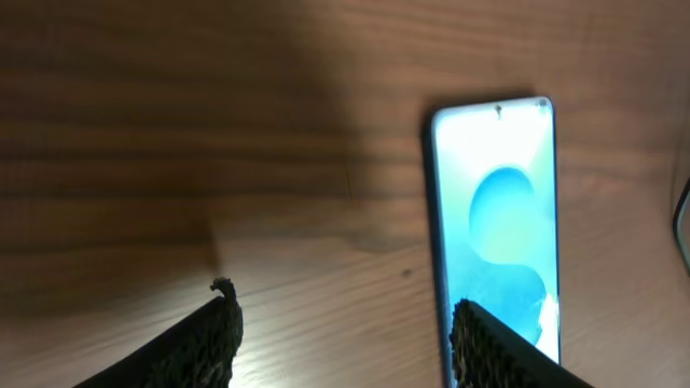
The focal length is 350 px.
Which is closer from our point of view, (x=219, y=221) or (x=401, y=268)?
(x=219, y=221)

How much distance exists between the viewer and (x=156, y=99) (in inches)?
3.82

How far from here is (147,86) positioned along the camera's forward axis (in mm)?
96

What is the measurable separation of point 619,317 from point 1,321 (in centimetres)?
32.0

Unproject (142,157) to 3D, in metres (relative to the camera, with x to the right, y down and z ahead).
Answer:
(-0.057, -0.010, 0.097)

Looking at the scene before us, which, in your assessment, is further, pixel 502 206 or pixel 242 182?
pixel 502 206

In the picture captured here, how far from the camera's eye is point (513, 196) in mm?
154

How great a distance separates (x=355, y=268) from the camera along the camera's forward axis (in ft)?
0.438

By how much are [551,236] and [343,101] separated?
0.396ft

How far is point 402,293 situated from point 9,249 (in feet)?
0.411

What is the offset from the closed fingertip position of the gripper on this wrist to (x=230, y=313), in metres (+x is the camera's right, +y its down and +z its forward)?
(-0.034, 0.001, 0.008)

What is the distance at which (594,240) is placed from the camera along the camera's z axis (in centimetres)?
21.6

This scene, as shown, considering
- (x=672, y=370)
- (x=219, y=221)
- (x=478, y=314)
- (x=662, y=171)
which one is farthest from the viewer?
(x=672, y=370)

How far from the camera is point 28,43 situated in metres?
0.083

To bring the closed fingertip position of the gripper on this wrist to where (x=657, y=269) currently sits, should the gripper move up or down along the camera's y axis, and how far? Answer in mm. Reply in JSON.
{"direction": "down", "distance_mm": 23}

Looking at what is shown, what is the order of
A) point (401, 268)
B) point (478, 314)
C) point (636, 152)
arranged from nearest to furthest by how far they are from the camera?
point (478, 314)
point (401, 268)
point (636, 152)

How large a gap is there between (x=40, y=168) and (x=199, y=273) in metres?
0.048

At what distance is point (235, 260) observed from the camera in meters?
0.112

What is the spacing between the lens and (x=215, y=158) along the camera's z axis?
106mm

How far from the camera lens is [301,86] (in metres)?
0.116

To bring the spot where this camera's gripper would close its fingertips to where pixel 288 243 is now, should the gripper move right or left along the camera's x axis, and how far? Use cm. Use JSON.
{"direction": "left", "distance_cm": 1.9}

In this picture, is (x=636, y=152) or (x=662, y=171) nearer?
(x=636, y=152)

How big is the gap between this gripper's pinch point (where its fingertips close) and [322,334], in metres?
0.040

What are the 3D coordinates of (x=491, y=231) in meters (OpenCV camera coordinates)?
(0.061, 0.016, 0.150)

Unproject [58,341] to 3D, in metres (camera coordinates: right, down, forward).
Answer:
(-0.077, 0.039, 0.092)

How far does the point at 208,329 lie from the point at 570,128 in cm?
20.3

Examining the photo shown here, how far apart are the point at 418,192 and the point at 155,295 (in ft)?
0.329
